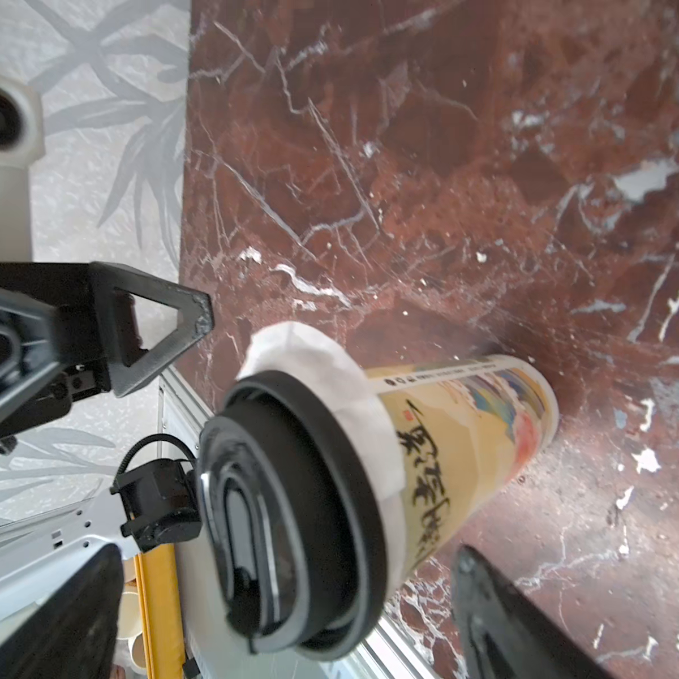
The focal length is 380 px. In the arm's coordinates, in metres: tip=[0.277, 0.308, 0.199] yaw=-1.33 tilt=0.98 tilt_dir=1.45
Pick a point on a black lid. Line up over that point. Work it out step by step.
Black lid: pixel (286, 498)
Where the gripper would land: (334, 534)
Gap right in the image ≈ -0.008 m
Gap up in the image ≈ 0.009 m
Image right, in the arm's axes = (cos(yaw), sin(yaw)) = (cos(-1.33), sin(-1.33)) = (0.238, -0.971)
Image up, in the arm's axes = (-sin(yaw), cos(yaw)) = (0.971, 0.238)
Move = gap right × image right + gap up × image up = -0.008 × (0.238, -0.971) + 0.009 × (0.971, 0.238) = (0.007, 0.010) m
New position = tip + move = (0.277, 0.308) + (0.007, 0.010) = (0.284, 0.318) m
Distance to move = √(0.007² + 0.010²) = 0.012 m
Lined up to begin with (within 0.02 m)? 0.012 < 0.02, so yes
